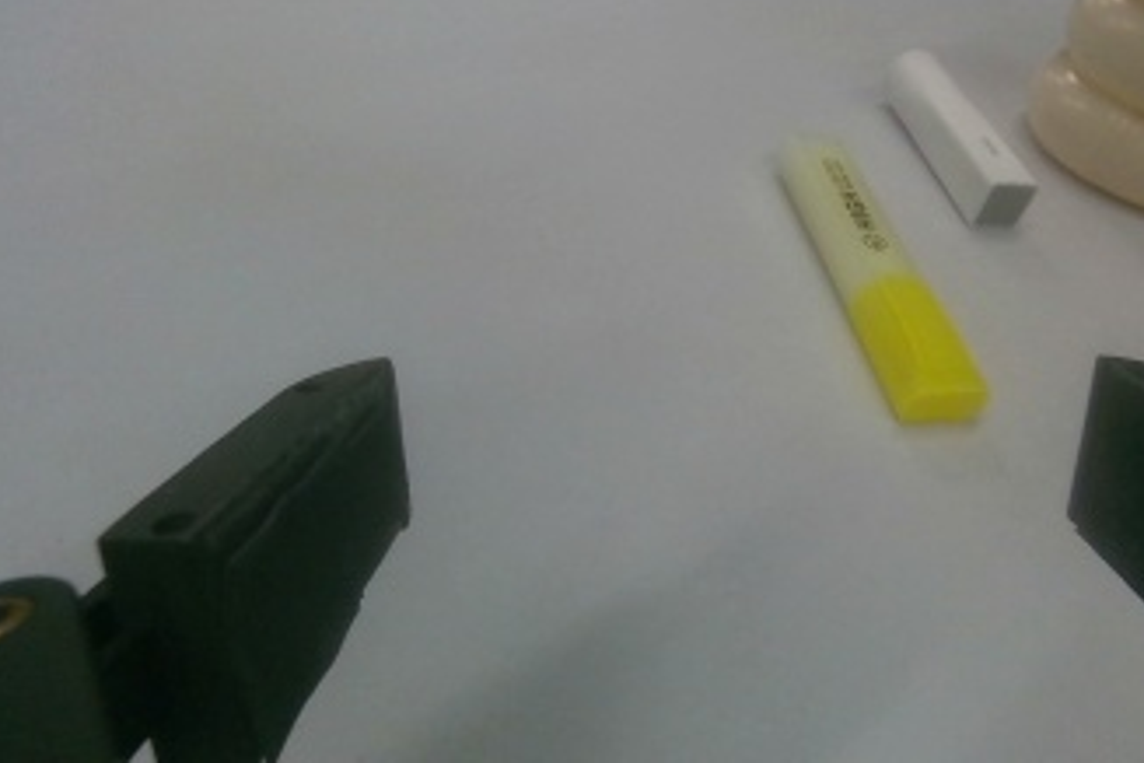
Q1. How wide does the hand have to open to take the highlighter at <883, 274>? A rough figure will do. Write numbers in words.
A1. one inch

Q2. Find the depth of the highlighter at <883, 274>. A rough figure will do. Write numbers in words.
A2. eight inches

